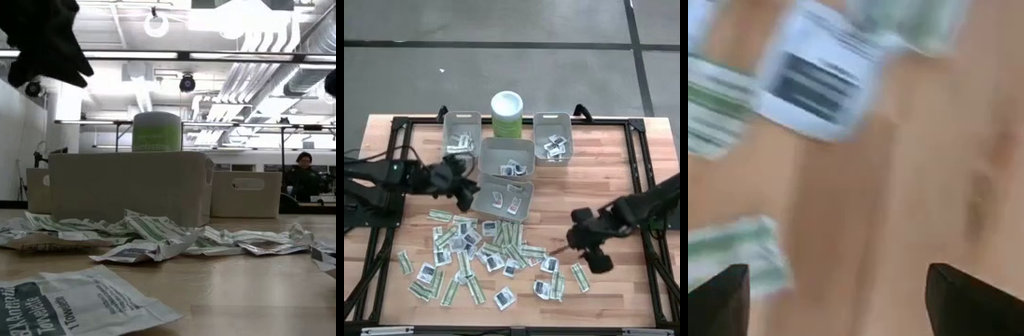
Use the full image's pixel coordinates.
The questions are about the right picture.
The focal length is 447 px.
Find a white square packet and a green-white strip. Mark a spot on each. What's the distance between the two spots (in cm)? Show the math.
White square packet: at (819, 79), depth ≈ 19.7 cm
Green-white strip: at (691, 262), depth ≈ 20.5 cm
Gap in the image plane ≈ 10.1 cm
Depth gap = 20.5 - 19.7 = 0.8 cm
Straight-line distance = sqrt(gap in the image plane^2 + depth gap^2) = sqrt(10.1^2 + 0.8^2) = 10.1 cm
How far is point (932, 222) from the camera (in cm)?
19.1
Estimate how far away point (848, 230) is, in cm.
19.6
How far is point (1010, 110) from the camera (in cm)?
18.7
